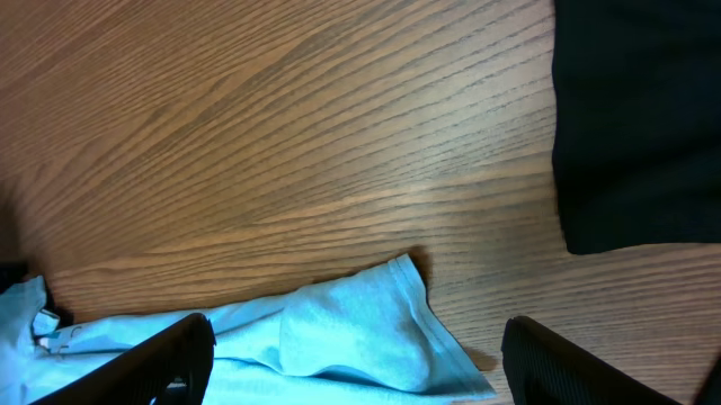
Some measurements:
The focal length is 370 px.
How far away does the black garment at (637, 57) sit from the point where this was shot in cm? Format: JSON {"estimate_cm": 19.5}
In the wrist view, how should the gripper be shifted to sit in line with the blue cloth at (344, 342) in cm? Format: JSON Positive means left and down. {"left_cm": 1.0, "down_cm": 12.5}
What is the depth value of the blue cloth at (344, 342) in cm? Format: JSON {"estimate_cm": 25.5}
From the wrist cam's point of view, where is the black garment at (637, 57) relative to the gripper's aim, horizontally and vertically in cm? Format: JSON Use signs: + is left and down. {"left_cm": -15.0, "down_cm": -6.1}
